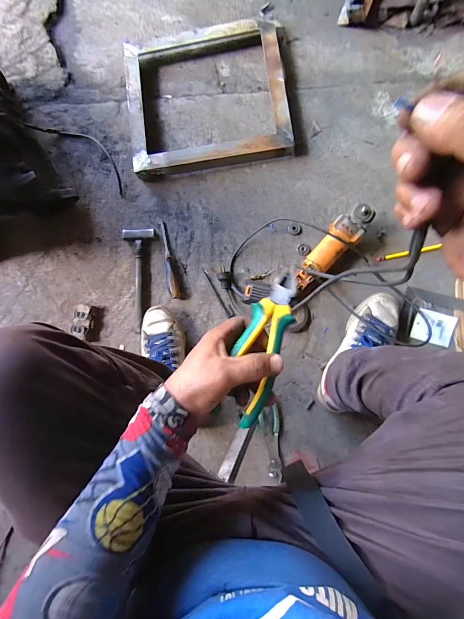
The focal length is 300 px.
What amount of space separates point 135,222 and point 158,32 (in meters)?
0.56

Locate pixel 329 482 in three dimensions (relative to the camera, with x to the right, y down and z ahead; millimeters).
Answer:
(111, 197, 340)

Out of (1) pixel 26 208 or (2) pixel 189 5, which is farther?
(2) pixel 189 5

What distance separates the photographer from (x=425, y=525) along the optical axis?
0.853 feet

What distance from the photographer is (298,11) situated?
0.81m

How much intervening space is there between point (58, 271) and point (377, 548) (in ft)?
2.75

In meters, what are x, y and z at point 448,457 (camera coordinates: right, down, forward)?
(0.183, 0.126, 0.253)

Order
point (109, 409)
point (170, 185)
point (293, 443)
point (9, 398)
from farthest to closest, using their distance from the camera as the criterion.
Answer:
point (170, 185) > point (293, 443) > point (109, 409) > point (9, 398)

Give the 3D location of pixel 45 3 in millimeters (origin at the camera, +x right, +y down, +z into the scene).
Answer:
(-539, -886, 866)

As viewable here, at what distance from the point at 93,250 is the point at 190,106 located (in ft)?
1.51

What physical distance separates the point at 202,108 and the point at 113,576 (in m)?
0.93

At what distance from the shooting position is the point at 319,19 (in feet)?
2.64

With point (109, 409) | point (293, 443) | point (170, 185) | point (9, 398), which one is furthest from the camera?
point (170, 185)

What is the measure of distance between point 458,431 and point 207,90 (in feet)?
3.04

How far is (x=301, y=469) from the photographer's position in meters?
0.38

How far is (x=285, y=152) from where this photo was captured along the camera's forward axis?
73.7cm

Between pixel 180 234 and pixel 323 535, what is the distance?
0.66 m

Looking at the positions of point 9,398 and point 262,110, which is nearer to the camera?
point 9,398

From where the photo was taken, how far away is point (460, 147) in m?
0.14

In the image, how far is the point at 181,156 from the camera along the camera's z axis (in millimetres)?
736

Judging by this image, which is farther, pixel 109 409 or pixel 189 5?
pixel 189 5

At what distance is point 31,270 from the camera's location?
786 millimetres

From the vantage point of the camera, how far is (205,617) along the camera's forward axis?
22.1 cm
